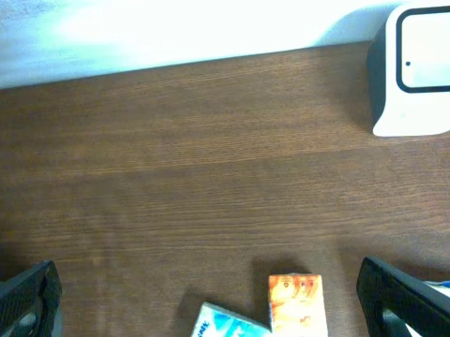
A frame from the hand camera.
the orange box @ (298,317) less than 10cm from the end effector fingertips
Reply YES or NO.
NO
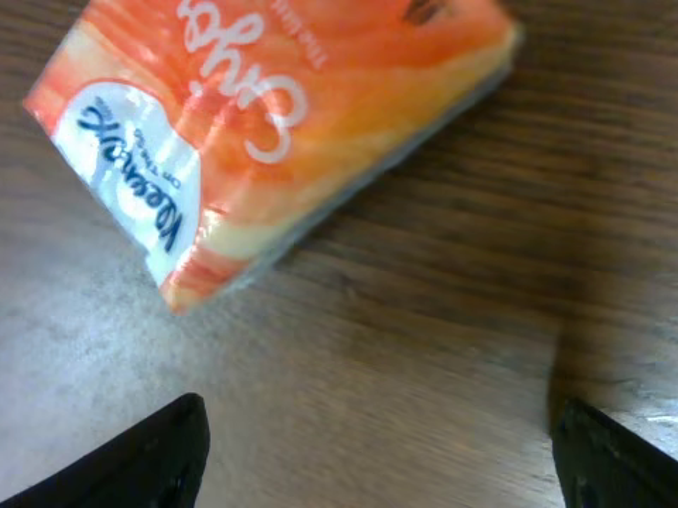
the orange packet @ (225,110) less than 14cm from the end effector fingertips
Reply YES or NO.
YES
